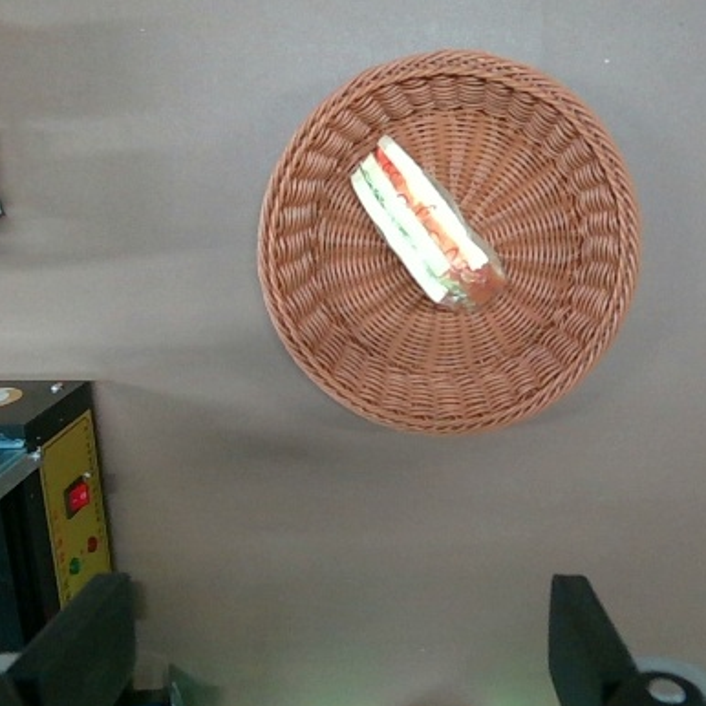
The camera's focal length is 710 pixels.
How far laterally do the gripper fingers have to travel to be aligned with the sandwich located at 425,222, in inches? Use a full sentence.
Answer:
The left/right displacement of the sandwich located at 425,222 relative to the tool tip is 1.3 inches right.
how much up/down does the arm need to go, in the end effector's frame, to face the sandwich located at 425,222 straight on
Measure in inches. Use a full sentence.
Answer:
To bring the jaws onto the sandwich located at 425,222 vertically in the wrist view, the gripper should travel 3.6 inches up.
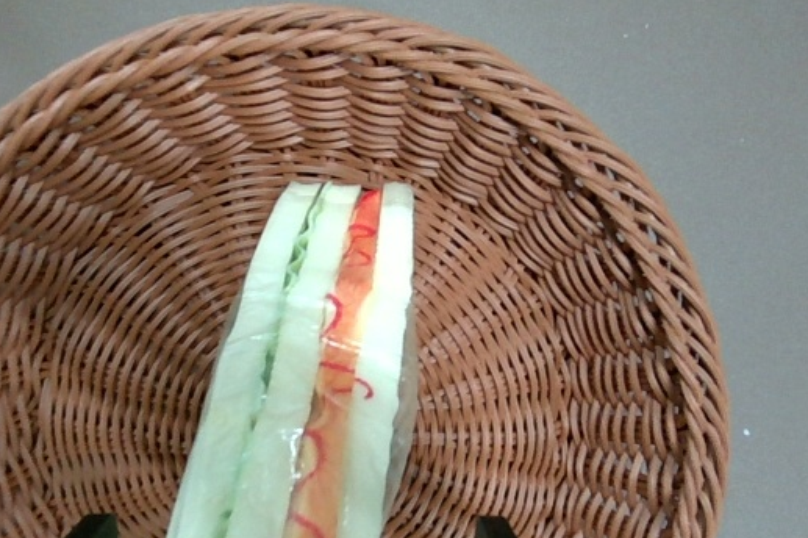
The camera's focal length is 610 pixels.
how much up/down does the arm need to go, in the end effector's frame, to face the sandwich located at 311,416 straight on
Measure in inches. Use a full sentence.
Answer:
To bring the jaws onto the sandwich located at 311,416 vertically in the wrist view, the gripper should travel 1.2 inches up.
